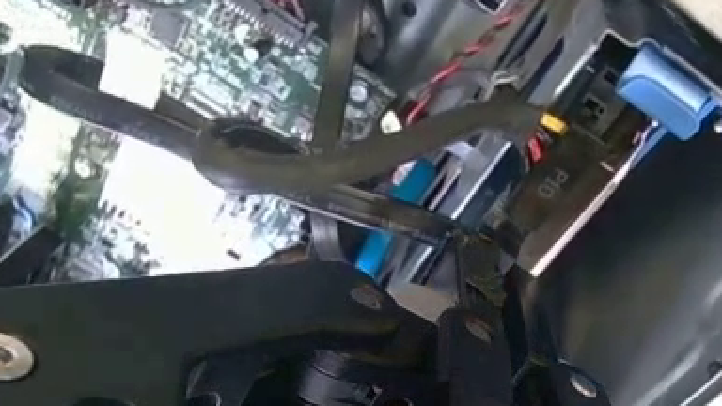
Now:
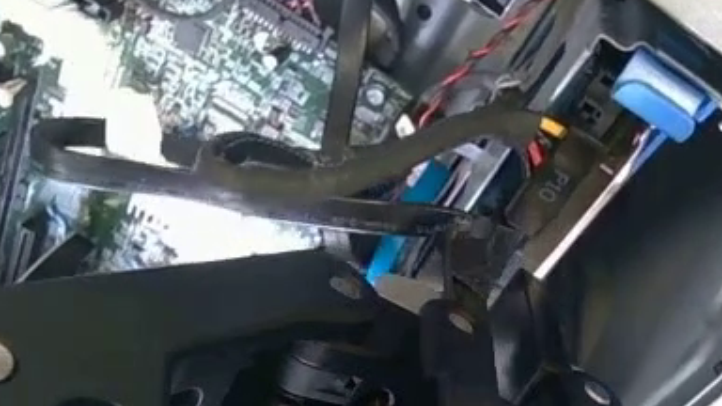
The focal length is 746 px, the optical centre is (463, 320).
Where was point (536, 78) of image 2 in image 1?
[531, 75]
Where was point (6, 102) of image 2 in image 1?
out of view
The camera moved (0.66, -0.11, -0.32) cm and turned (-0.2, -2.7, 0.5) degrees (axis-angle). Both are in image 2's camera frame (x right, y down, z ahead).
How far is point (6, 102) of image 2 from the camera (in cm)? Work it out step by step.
In image 1: out of view, so can't triangulate
Depth ≈ 29.0 cm
